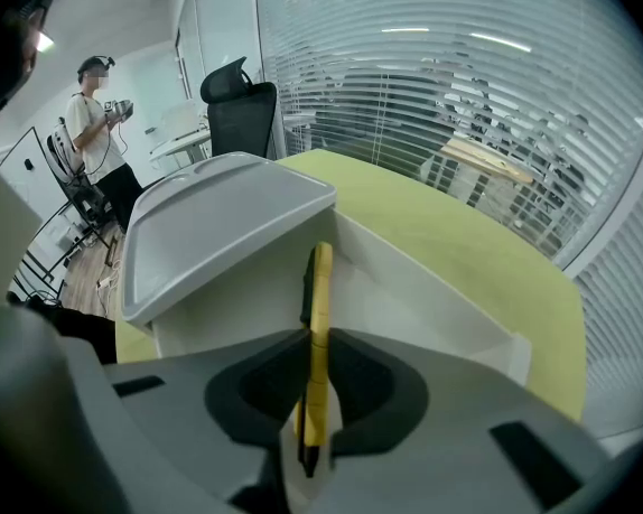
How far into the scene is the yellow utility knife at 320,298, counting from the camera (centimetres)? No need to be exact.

12cm from the camera.

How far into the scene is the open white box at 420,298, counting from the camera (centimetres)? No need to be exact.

13cm from the camera.

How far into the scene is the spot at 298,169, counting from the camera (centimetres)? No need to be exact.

39cm from the camera.

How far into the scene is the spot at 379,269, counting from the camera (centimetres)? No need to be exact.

15cm from the camera.

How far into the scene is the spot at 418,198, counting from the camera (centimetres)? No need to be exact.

29cm from the camera.

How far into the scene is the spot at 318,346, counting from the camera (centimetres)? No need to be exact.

10cm from the camera.

